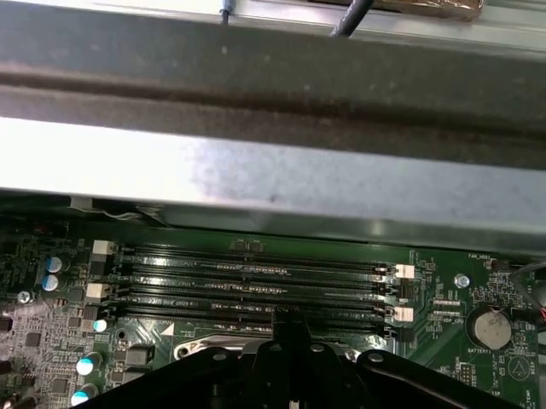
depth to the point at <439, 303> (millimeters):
185
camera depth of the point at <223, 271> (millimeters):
179
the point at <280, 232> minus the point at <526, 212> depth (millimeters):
143
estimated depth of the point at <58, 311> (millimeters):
172
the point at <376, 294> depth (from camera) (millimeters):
180
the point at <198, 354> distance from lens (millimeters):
105
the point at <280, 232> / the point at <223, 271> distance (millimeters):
36
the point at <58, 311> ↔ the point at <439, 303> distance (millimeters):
203
